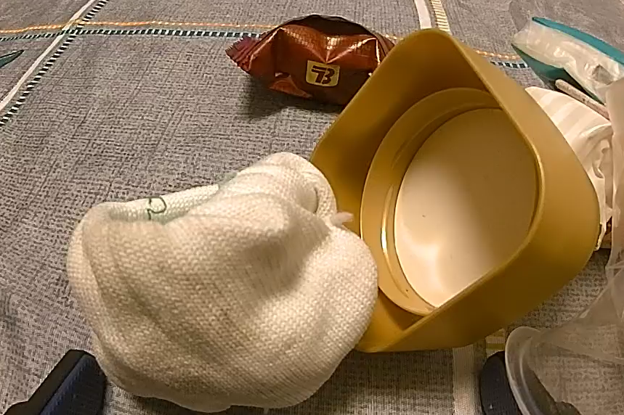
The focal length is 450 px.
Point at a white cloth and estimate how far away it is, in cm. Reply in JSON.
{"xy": [216, 298], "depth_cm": 7.2}
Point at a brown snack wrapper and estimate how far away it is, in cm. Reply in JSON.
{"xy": [317, 56], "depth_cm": 15.4}
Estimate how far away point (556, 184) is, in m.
0.068
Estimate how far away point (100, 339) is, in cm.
7.8
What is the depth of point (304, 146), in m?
0.161
